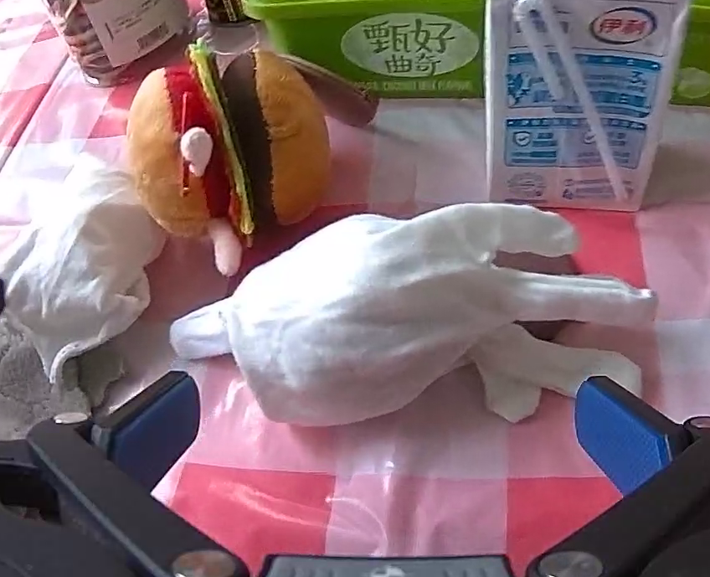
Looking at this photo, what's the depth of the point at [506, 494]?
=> 182 mm
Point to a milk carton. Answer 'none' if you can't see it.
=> [583, 75]
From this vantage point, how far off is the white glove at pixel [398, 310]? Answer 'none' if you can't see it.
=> 168 mm
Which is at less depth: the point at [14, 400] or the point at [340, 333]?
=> the point at [340, 333]
